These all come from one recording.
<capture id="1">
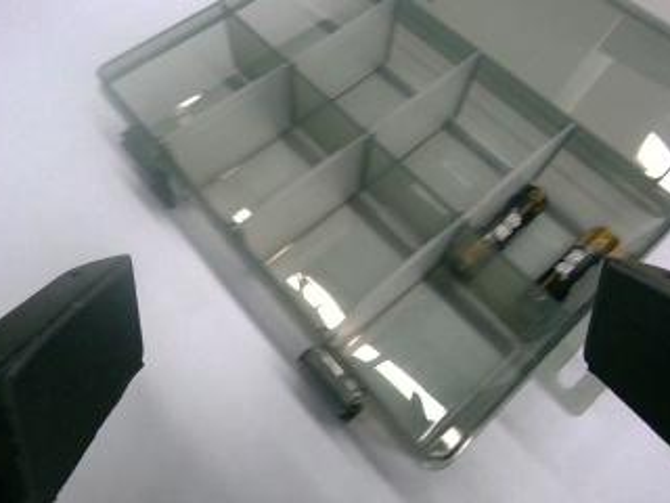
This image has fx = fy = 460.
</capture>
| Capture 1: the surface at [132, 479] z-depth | 162 millimeters |
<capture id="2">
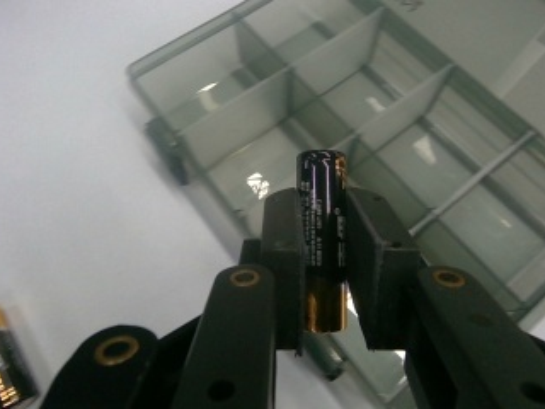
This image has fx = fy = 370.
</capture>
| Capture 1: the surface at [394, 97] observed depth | 234 millimeters |
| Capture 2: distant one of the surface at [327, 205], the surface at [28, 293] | the surface at [28, 293] |
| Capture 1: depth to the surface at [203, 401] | 174 millimeters |
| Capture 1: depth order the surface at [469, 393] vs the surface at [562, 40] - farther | the surface at [562, 40] |
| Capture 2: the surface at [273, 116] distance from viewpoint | 204 millimeters |
